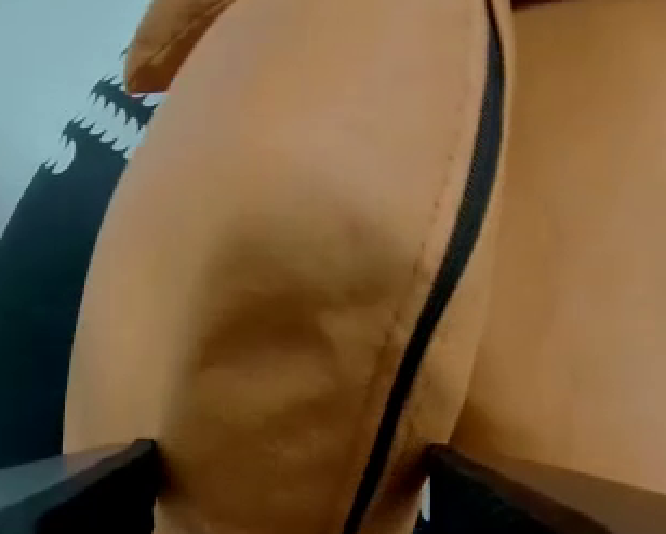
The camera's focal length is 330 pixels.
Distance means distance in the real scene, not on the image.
The estimated distance from the point at (72,42) to the point at (87,68) is 4.2 cm.
Looking through the camera, the point at (89,124) is about 32.3 cm away.
From the viewpoint of this photo, the point at (59,33) is 28.9 cm away.
From where the picture was taken, the point at (87,68) is about 32.9 cm away.
The distance between the lens and the point at (40,193) is 30.0 cm.
The point at (89,124) and the point at (59,33) sit about 14.5 cm from each other.
